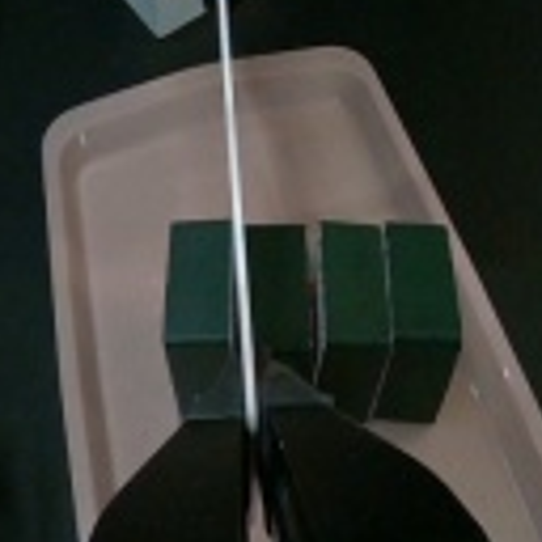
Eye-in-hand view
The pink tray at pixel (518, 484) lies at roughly 23.5 centimeters from the camera.
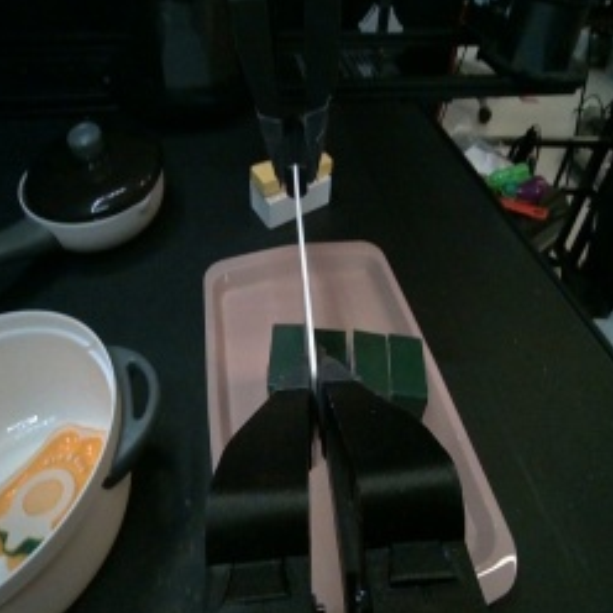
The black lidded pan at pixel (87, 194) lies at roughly 32.1 centimeters from the camera.
